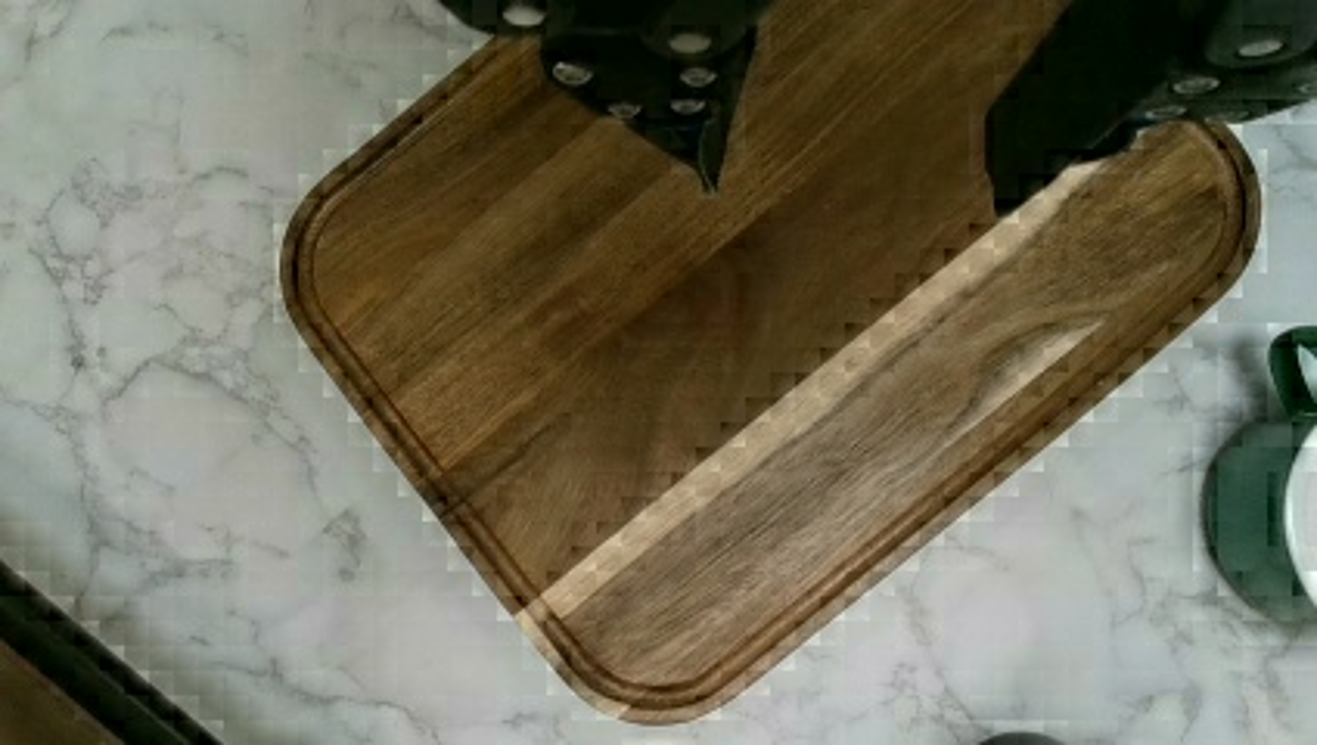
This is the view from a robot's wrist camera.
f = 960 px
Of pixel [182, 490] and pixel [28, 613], pixel [182, 490] is lower.
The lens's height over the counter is 0.45 m.
